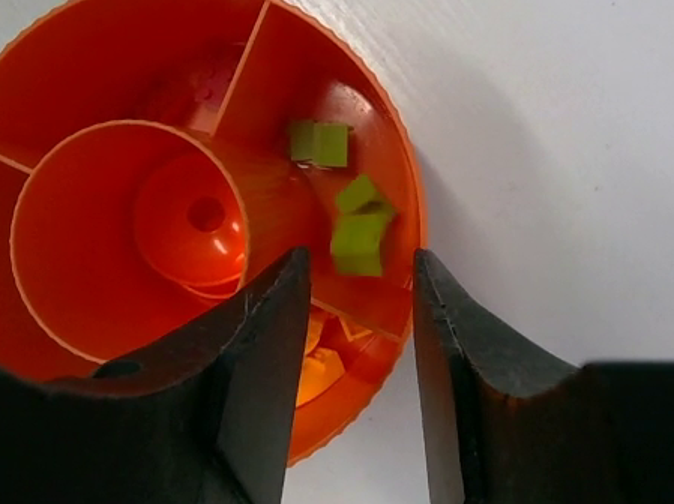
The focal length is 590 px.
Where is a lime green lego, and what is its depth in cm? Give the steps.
Pixel: (329, 132)
Edges: (329, 167), (331, 124)
Size in the image = sqrt((331 - 329)^2 + (167 - 124)^2) = 43 px
Physical size: about 1.6 cm
Distance = focal length * physical size / size in the image = 590 * 1.6 / 43 = 22.0 cm
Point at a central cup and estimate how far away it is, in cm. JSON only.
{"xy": [143, 215], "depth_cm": 20.1}
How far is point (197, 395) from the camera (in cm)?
6.7
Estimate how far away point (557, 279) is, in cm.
25.4
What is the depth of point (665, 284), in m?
0.25
